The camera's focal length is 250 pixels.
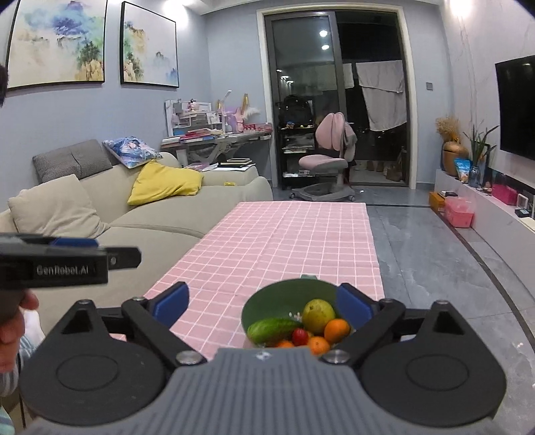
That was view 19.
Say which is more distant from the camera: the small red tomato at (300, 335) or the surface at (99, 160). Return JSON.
{"value": "surface at (99, 160)"}
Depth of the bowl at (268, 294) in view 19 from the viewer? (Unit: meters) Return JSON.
{"value_m": 0.47}
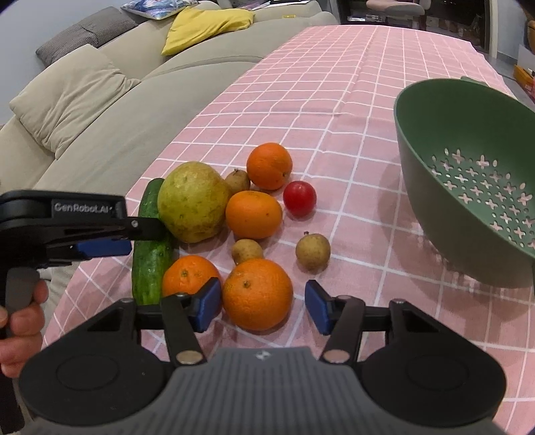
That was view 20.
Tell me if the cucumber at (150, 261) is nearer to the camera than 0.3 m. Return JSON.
{"value": true}
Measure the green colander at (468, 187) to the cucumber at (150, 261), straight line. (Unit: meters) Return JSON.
{"value_m": 0.29}
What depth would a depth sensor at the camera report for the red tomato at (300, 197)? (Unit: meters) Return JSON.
{"value_m": 0.20}
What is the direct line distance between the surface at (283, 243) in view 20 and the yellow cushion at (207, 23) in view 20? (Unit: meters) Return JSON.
{"value_m": 1.24}
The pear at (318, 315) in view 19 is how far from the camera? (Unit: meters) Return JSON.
{"value_m": 0.41}
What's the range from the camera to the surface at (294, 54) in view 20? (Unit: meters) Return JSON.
{"value_m": 0.50}
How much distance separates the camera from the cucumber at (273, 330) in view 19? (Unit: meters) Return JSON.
{"value_m": 0.35}
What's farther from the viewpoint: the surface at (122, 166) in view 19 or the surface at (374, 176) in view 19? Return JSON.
{"value": "surface at (374, 176) in view 19"}
